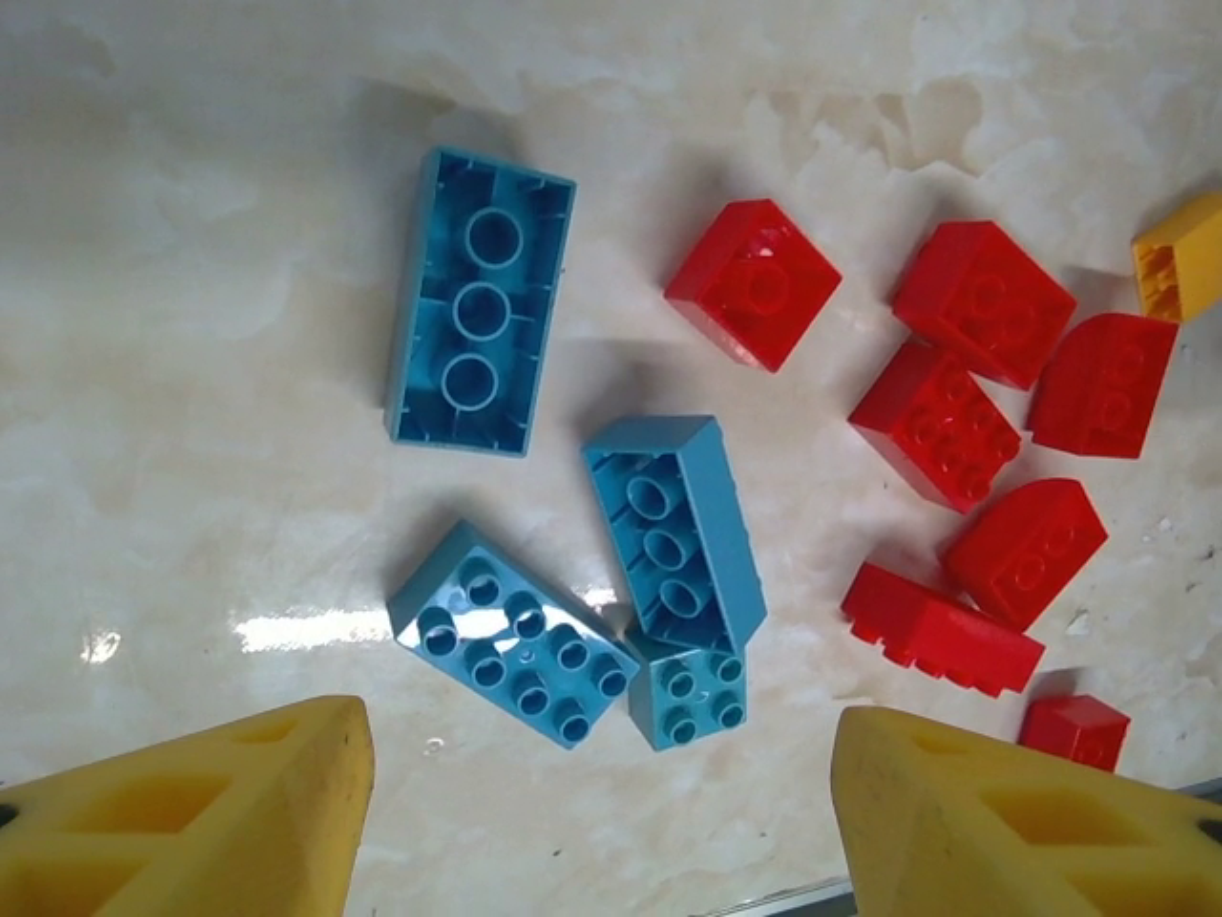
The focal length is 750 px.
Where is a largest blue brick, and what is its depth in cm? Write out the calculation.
Location: (659, 469)
Edge pixels: (645, 416), (705, 648)
Span in pixels = sqrt((705 - 645)**2 + (648 - 416)**2) = 240 px
Real span ~ 6.7 cm
Depth = focal length * real span / span in pixels = 750 * 6.7 / 240 = 20.9 cm
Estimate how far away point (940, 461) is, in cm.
23.0
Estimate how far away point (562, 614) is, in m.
0.20
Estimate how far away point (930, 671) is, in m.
0.25
